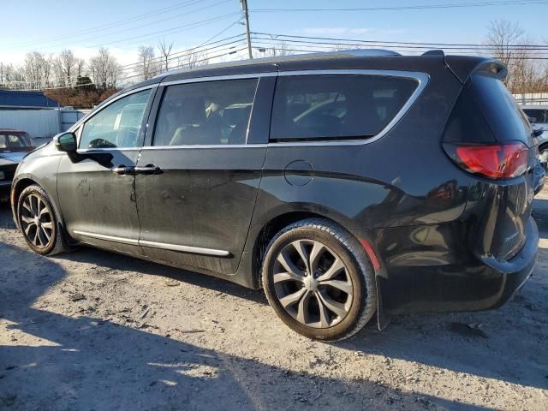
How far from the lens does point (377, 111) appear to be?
9.59 feet

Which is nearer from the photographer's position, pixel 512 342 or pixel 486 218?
pixel 486 218

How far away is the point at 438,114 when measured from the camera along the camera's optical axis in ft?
8.93

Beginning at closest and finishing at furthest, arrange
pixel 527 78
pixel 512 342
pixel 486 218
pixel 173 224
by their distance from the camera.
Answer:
pixel 486 218, pixel 512 342, pixel 173 224, pixel 527 78

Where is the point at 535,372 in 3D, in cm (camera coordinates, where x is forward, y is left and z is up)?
(282, -160, -102)

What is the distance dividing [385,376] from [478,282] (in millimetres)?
793

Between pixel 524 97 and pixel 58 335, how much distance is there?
2919cm

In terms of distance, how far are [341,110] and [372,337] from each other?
1612 mm

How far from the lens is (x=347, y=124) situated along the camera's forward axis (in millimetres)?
3002

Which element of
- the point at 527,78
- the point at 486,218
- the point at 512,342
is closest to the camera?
the point at 486,218

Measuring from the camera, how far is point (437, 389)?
8.79 feet

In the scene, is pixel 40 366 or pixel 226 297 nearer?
pixel 40 366

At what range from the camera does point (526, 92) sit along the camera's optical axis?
105 feet

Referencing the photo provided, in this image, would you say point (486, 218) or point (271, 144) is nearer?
point (486, 218)

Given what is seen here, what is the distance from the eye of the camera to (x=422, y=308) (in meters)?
2.86

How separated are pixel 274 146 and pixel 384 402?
1.76 metres

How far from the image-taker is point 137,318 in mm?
3617

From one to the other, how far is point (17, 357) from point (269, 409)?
175 centimetres

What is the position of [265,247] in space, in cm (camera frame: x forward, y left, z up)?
(344, 7, -31)

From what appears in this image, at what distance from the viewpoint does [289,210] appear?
3.12 m

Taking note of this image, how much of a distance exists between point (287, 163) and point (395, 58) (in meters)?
0.97

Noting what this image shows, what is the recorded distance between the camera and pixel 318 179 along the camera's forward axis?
9.87 feet

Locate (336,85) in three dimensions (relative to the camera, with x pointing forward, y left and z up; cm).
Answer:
(310, -42, 81)
